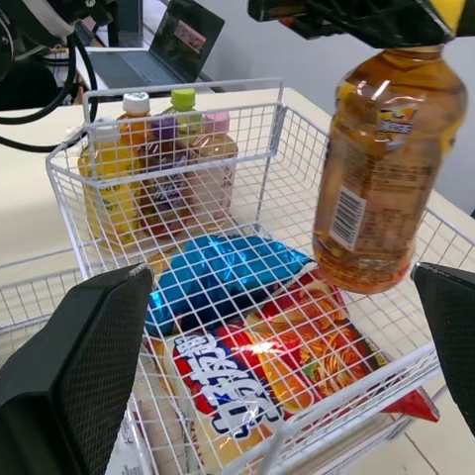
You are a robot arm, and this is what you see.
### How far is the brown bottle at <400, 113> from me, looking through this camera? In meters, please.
Somewhere near 0.17 m.

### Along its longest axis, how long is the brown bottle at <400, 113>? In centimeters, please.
Maybe 13 cm.

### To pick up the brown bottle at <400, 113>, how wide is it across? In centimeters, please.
It measures about 5 cm.

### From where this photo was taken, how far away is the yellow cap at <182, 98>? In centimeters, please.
Roughly 39 cm from the viewpoint.

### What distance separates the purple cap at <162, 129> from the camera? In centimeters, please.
36 cm, roughly.

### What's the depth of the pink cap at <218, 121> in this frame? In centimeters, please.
Its depth is about 41 cm.

